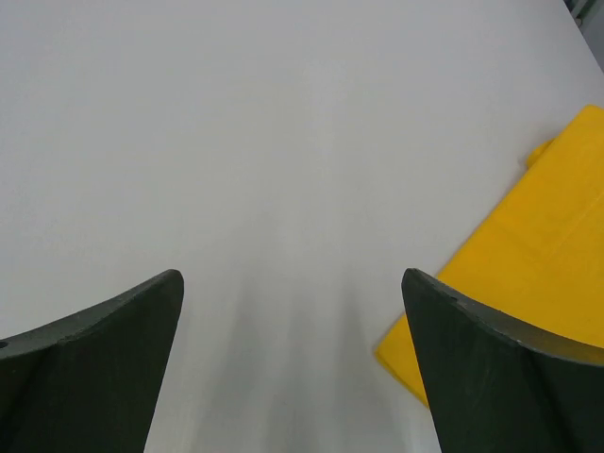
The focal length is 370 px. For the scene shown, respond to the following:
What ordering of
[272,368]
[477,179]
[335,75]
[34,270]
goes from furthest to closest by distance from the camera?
[335,75]
[477,179]
[34,270]
[272,368]

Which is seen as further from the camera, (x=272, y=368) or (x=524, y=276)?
(x=524, y=276)

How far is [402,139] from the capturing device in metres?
0.290

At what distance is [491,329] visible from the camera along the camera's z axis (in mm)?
89

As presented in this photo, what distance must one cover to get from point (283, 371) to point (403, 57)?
0.983 ft

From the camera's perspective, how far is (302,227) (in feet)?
0.804

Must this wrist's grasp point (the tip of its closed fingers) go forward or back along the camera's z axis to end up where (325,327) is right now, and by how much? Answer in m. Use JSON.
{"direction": "forward", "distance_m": 0.061}

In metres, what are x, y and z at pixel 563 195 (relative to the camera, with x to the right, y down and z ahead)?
(0.175, -0.023, 0.244)

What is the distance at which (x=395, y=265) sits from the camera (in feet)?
0.761

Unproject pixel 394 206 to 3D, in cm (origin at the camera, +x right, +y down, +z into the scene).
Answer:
(6.4, -1.6, 25.6)

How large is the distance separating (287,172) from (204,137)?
0.074 meters

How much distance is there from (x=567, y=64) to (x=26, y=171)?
47.2cm

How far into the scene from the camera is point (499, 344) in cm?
8.1

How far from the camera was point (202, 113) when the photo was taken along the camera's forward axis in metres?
0.301

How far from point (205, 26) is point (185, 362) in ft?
1.063

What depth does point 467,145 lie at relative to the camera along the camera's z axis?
287 millimetres

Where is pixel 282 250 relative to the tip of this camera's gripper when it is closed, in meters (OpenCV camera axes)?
(-0.009, -0.007, 0.087)

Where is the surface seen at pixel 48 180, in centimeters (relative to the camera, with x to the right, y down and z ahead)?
(-18.2, -3.5, 26.3)

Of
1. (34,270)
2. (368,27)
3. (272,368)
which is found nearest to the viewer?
(272,368)

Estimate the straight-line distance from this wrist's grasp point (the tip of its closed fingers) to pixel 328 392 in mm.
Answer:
80

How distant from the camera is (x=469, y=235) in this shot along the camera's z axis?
245mm

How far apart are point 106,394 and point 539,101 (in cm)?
37.3

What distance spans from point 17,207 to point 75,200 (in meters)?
0.039

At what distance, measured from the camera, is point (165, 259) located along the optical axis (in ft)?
0.760

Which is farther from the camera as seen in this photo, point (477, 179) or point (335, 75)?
point (335, 75)

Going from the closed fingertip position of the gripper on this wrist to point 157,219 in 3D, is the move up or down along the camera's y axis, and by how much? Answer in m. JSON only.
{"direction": "up", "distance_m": 0.027}

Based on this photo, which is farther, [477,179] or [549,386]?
[477,179]
